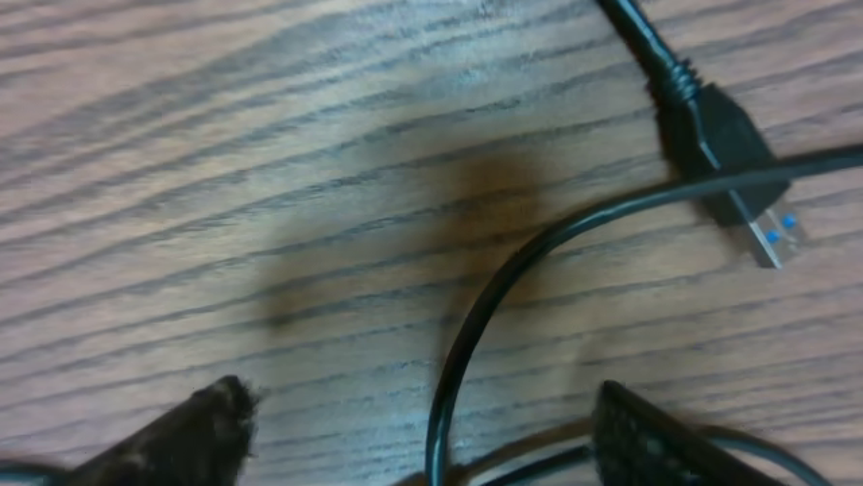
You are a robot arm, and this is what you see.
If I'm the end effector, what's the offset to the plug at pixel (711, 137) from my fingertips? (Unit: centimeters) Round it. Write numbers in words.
right by six centimetres, up by five centimetres, forward by two centimetres
